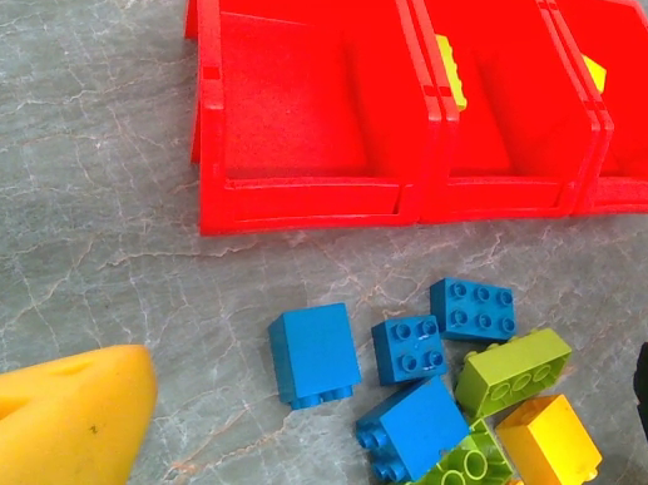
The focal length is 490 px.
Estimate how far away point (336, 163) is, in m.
0.315
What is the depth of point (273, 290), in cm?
26.4
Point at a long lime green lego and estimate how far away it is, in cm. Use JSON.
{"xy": [504, 375], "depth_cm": 25.8}
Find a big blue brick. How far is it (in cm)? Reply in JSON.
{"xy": [313, 354], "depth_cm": 22.8}
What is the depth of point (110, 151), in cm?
26.2
